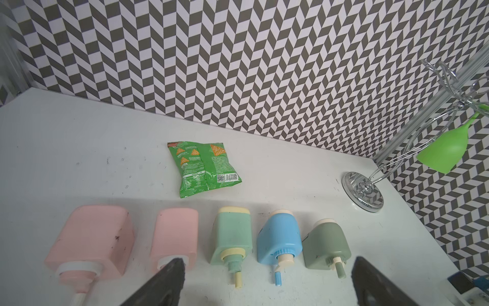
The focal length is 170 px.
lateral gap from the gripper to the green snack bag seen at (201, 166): Left by 4.8 inches.
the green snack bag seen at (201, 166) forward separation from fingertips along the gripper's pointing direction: 10.1 inches.
